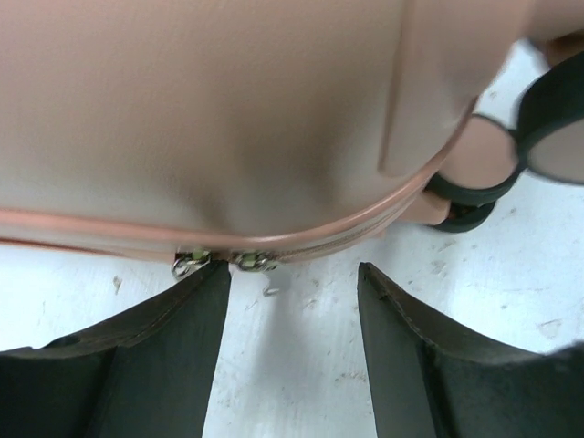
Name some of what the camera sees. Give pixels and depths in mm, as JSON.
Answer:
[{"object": "suitcase", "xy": [176, 119], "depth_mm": 83}]

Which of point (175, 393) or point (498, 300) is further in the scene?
point (498, 300)

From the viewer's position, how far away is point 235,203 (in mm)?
110

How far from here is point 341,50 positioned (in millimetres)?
66

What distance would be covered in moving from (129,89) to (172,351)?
5.7 centimetres

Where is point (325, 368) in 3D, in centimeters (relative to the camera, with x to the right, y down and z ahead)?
(2.1, 9.1, 23.9)

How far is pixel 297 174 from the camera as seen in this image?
96mm

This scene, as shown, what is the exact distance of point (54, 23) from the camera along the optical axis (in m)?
0.069

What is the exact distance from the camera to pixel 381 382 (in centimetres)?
10.1

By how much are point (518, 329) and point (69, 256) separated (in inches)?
11.61

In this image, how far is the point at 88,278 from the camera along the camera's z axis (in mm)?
270

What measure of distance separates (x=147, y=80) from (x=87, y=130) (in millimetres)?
24

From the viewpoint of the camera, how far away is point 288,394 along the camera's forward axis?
0.781 ft

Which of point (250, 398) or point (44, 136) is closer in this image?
point (44, 136)

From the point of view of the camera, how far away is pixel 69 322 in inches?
10.43

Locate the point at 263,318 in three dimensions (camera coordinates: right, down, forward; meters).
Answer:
(-0.018, 0.063, 0.250)

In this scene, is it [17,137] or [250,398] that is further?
[250,398]

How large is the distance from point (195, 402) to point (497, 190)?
0.168m
